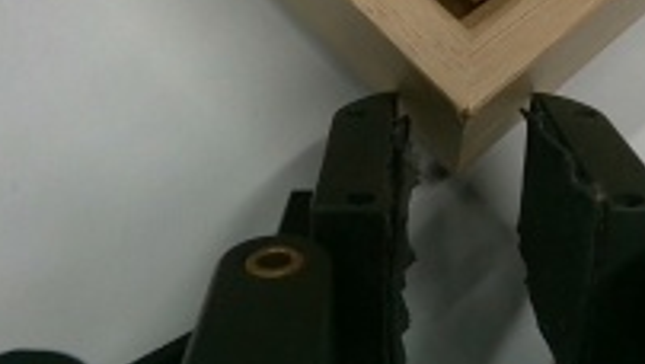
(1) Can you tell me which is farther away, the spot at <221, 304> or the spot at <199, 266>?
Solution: the spot at <199, 266>
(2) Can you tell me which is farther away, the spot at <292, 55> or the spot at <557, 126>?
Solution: the spot at <292, 55>
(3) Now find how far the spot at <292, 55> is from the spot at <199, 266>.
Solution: 1.6 inches
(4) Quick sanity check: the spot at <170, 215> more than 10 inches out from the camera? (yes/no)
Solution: no
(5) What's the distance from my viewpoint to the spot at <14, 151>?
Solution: 5.0 inches
